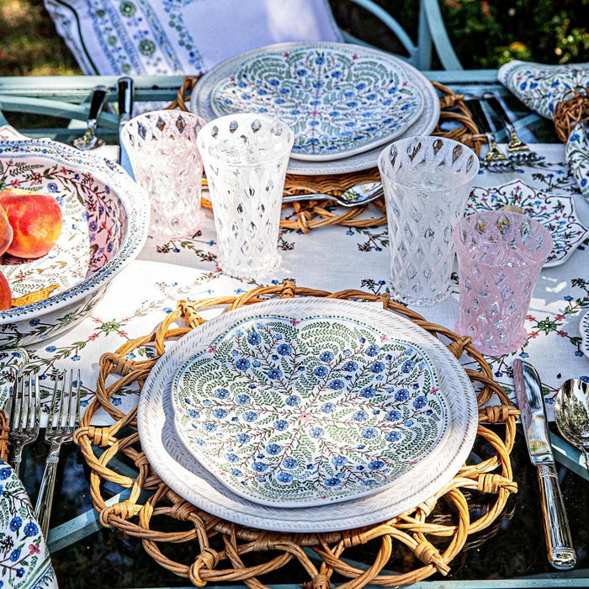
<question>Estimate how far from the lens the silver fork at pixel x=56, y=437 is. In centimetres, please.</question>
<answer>96.0 centimetres</answer>
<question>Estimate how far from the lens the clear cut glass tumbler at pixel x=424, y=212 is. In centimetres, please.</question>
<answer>107.3 centimetres</answer>
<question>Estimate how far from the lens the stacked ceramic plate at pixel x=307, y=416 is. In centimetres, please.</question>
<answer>97.3 centimetres</answer>
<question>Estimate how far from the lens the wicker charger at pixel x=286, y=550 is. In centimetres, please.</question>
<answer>85.2 centimetres</answer>
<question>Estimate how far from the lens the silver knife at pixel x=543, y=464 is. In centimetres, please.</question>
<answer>92.8 centimetres</answer>
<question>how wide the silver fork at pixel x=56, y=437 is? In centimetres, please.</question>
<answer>2.2 centimetres</answer>
